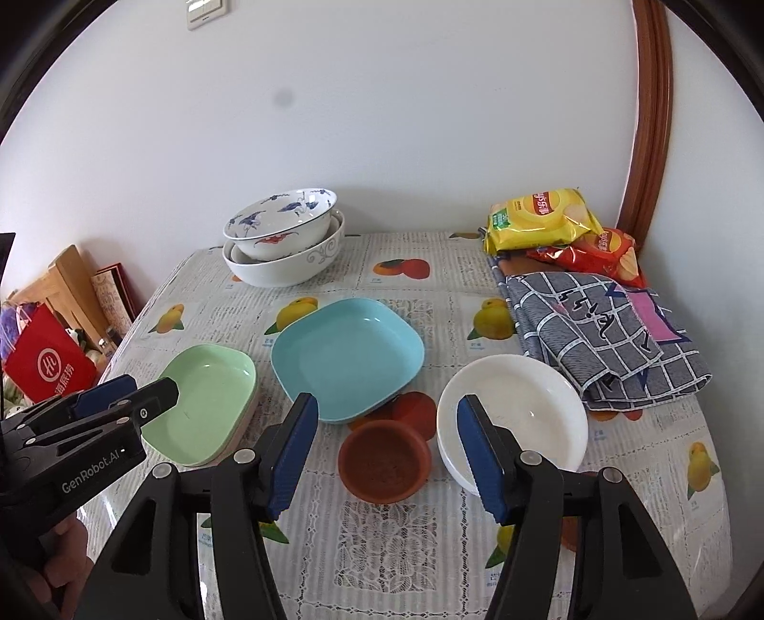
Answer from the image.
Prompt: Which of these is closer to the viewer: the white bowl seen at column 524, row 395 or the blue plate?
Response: The white bowl is nearer.

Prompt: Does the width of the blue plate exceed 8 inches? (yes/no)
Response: No.

